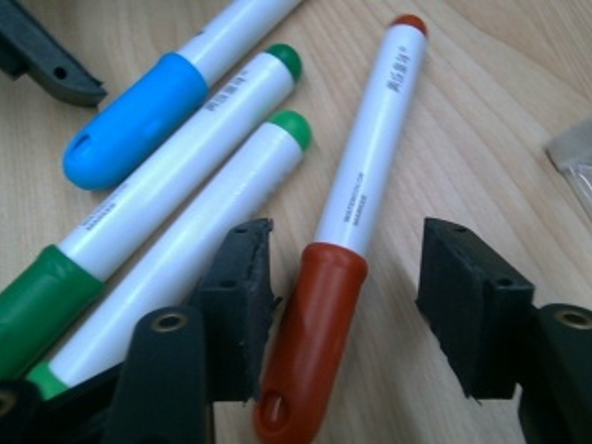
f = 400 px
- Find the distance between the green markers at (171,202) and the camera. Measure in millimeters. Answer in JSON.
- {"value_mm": 106}
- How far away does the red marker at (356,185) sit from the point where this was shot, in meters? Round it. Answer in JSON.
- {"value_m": 0.11}
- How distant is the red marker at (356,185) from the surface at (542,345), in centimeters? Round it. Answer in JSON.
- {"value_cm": 6}
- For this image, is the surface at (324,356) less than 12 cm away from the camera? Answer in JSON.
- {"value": true}
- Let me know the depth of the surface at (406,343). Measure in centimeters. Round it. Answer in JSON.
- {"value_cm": 10}
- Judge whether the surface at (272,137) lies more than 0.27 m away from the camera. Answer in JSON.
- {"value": false}
